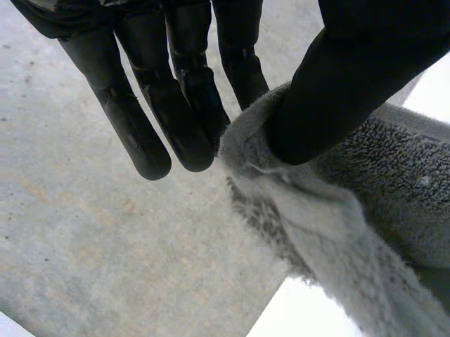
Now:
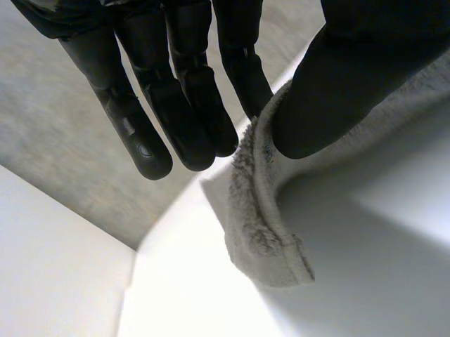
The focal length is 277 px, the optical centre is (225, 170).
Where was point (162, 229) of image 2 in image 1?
out of view
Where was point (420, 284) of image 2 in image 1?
out of view
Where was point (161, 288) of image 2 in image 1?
out of view
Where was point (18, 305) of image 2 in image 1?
out of view
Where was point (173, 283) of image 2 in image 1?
out of view
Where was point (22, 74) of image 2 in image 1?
[91, 266]
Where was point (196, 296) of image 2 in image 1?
out of view
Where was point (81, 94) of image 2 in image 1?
[138, 278]
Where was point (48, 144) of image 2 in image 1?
[105, 327]
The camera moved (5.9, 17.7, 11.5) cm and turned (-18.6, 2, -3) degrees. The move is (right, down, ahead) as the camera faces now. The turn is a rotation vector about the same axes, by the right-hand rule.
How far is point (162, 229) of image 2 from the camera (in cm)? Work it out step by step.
Match in image 1: out of view, so can't triangulate
Estimated depth: about 55.5 cm
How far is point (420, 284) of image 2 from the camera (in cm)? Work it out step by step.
Match in image 1: out of view, so can't triangulate
Estimated depth: about 13.7 cm
